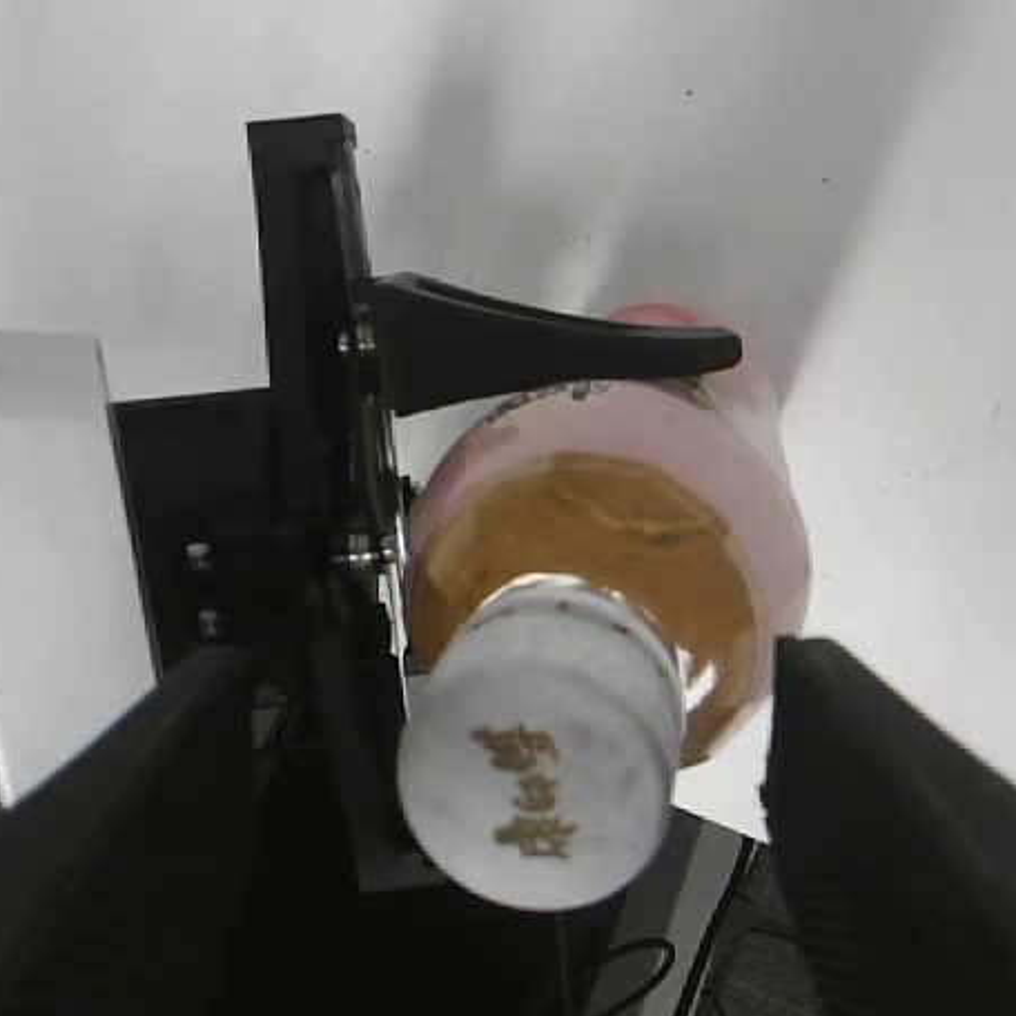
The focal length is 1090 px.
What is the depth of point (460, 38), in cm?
31.2
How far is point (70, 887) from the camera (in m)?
0.075
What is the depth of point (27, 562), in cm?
13.1
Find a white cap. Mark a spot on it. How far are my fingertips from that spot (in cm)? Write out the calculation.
Where the fingertips would meet: pixel (513, 723), depth ≈ 12.1 cm
White cap: pixel (542, 745), depth ≈ 10.9 cm
Forward = object depth − fingertip depth = 10.9 − 12.1 = -1.2 cm
Right of the fingertips ≈ 0.3 cm
Down from the fingertips ≈ 0.0 cm
Total distance = √(forward² + right² + down²) = √((-1.2)² + 0.3² + 0.0²) = 1.2 cm
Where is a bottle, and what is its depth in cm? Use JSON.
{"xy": [611, 567], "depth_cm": 13.8}
